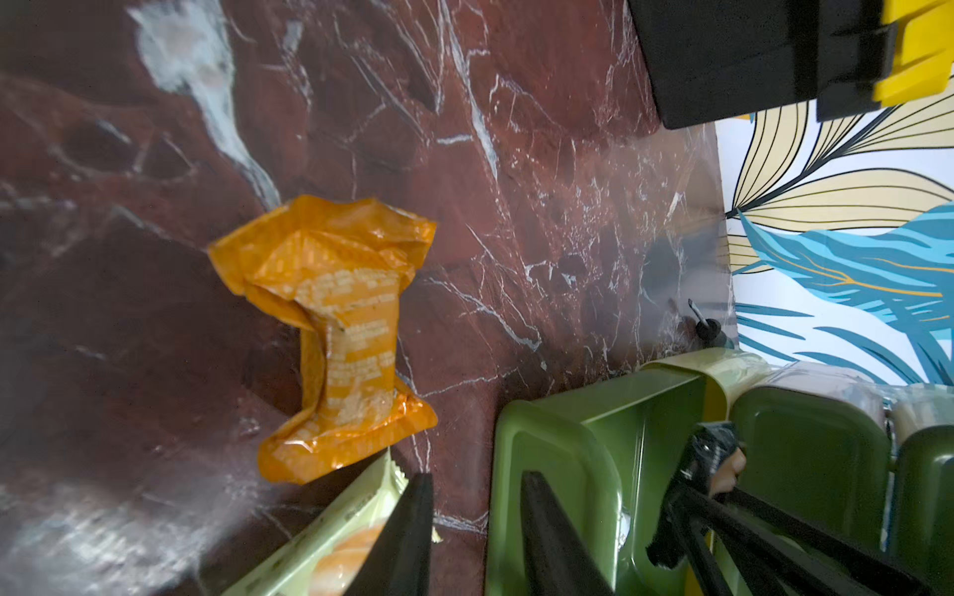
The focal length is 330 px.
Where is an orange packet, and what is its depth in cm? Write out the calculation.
Position in the image: (335, 335)
Endpoints: (312, 196), (373, 453)
Size in the image = √((373 − 312)² + (453 − 196)²) = 264 px
Actual size ≈ 8.5 cm
Distance from the camera = focal length × actual size / size in the image = 330 × 8.5 / 264 = 10.6 cm
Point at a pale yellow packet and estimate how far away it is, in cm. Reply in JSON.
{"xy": [335, 543], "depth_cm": 11.5}
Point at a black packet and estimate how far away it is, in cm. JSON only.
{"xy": [715, 454], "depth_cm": 17.0}
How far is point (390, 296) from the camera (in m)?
0.116
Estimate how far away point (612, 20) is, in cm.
23.9
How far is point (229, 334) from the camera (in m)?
0.106
